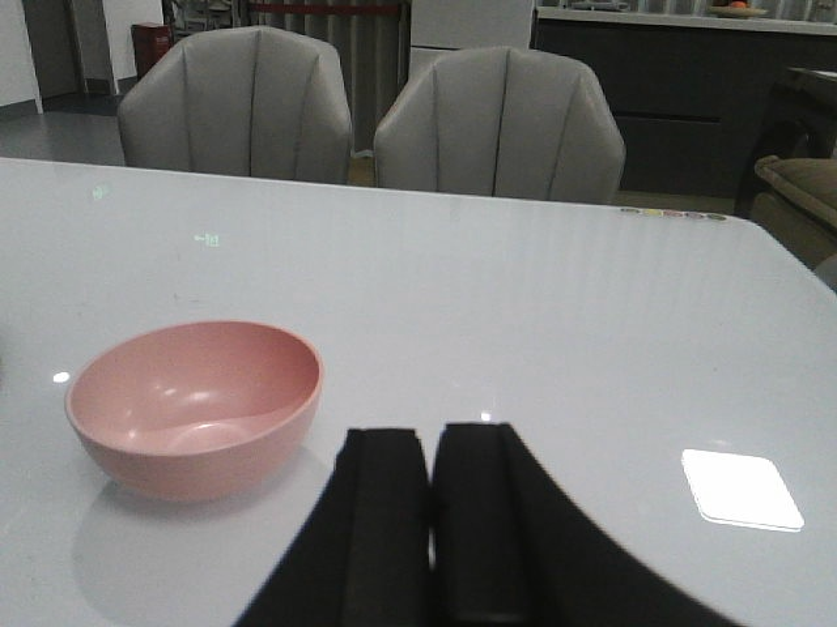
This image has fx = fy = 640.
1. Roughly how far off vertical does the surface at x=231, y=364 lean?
34°
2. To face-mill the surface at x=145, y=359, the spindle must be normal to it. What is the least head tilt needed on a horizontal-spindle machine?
30°
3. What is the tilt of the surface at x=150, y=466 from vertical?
9°
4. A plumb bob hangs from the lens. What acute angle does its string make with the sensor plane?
27°
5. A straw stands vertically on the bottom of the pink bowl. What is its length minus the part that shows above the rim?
0.050 m
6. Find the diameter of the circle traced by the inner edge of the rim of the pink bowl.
0.130 m
